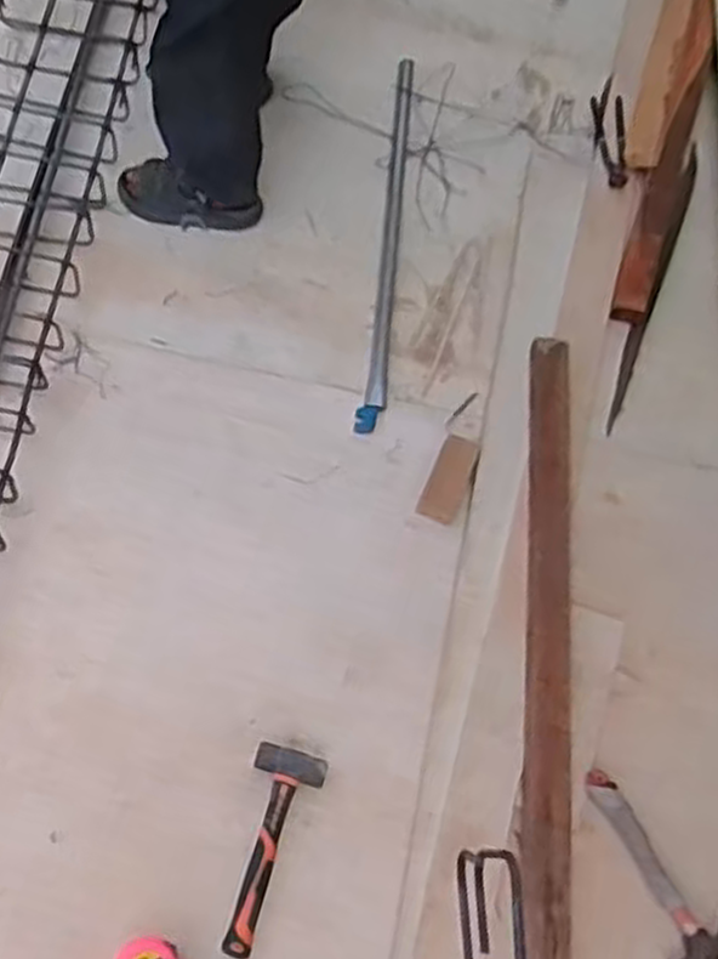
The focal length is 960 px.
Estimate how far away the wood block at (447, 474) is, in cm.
161.4
